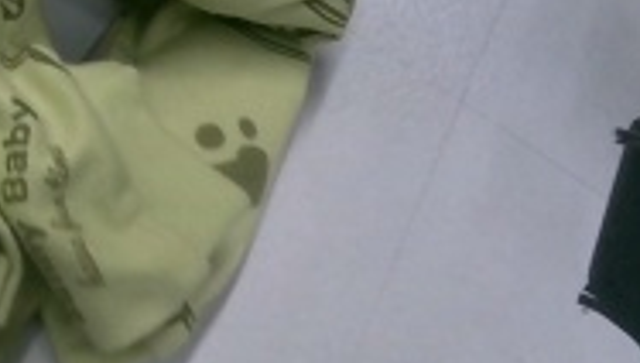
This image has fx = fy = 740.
1. How far are the point at (261, 18) and the point at (535, 207) from each other in cm? Leave out the unit.
12
2. What's the camera's distance to the point at (121, 39) in cm? Leave out the unit.
23
3. What's the depth of the point at (42, 224) in this frame in cm? Leave out the unit.
15
4. Checking: how far is the point at (535, 207) from my camera right now in cm? Leave out the unit.
28
5. Is the point at (443, 83) in front of the point at (261, 18), as seen from the camera? (Y/N)
N
6. please estimate depth for the point at (552, 53)
(in cm) Leave out the unit.
33
